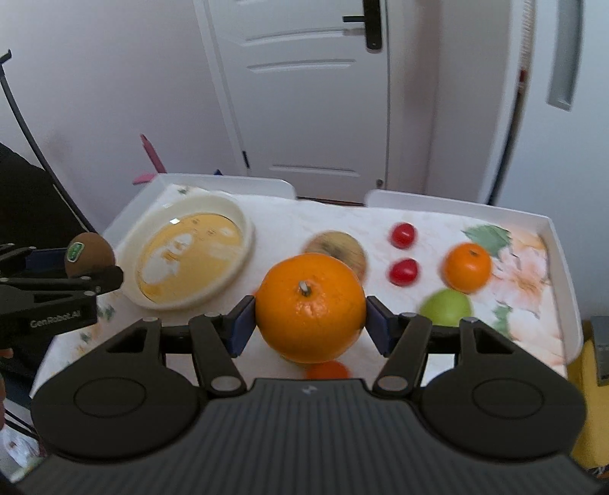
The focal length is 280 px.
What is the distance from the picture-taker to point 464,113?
50.0cm

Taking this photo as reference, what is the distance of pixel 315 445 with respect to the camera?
0.040m

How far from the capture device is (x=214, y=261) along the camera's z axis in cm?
35.0

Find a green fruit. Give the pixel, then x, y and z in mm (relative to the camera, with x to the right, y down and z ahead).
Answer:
(445, 308), at (122, 65, 226)

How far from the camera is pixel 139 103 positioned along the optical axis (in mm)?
821

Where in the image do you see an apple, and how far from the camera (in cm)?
[336, 248], 27.3 cm

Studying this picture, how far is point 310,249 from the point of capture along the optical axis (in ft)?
0.901

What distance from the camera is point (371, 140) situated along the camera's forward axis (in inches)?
48.08

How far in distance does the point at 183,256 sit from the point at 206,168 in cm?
105.5

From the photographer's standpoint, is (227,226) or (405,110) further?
(405,110)

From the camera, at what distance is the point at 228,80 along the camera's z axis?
1178mm

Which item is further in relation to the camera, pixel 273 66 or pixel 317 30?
pixel 273 66

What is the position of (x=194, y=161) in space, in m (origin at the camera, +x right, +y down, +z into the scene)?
(-0.525, -0.344, 1.207)

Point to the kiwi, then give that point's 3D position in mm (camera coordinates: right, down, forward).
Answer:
[90, 253], at (-167, 14, 170)

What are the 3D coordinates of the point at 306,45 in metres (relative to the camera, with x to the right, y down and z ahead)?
(-0.006, -0.776, 0.969)

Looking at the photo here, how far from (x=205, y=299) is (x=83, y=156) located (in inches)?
29.49

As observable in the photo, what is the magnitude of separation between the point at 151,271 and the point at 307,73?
3.452 feet

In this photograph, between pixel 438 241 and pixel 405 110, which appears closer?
pixel 438 241

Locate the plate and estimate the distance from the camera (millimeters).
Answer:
(243, 222), 363 millimeters

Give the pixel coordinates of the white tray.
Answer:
[555, 244]

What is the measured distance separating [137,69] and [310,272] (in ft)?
3.554

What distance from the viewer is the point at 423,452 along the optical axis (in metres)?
0.035
